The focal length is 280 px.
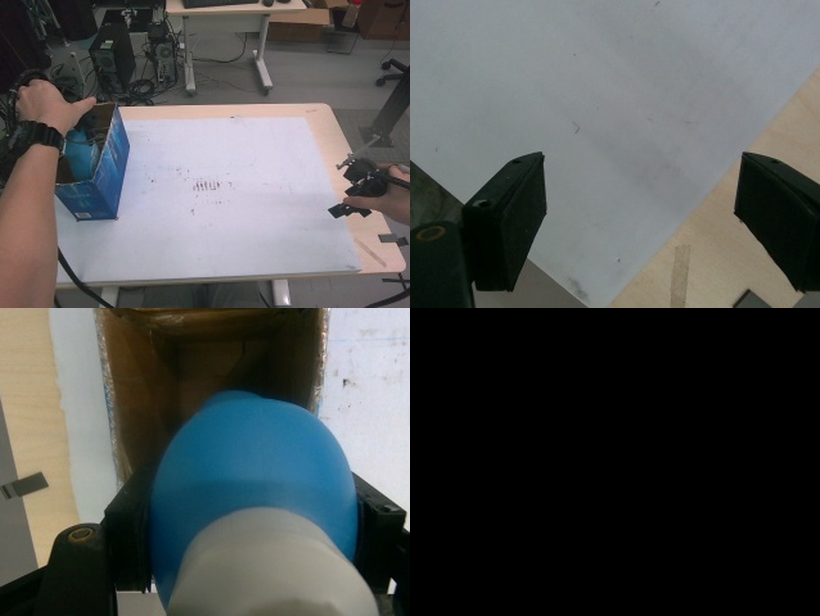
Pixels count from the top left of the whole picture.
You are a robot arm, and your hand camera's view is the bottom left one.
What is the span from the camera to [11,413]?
1.098ft

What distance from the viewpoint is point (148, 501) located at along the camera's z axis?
0.272 feet

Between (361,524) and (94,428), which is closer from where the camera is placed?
(361,524)

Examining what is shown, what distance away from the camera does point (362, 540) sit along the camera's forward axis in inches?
3.10

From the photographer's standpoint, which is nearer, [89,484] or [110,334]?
[110,334]

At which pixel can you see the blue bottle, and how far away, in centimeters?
(250, 494), 7.0 centimeters

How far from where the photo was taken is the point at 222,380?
0.936 feet

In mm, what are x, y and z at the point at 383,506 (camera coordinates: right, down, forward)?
(50, 12, 77)

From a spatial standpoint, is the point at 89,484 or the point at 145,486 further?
the point at 89,484

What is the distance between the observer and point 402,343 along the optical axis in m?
0.268

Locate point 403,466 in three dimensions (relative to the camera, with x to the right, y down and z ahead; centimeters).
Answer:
(22.0, 0.5, 29.9)

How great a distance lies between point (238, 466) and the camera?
0.240ft

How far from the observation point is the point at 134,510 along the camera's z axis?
75mm

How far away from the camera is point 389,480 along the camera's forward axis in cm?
30.4

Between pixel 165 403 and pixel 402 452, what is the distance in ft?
0.848

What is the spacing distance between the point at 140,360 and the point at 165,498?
0.401 feet

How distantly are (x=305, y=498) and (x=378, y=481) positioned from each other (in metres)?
0.289

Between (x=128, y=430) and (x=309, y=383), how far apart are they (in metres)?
0.097
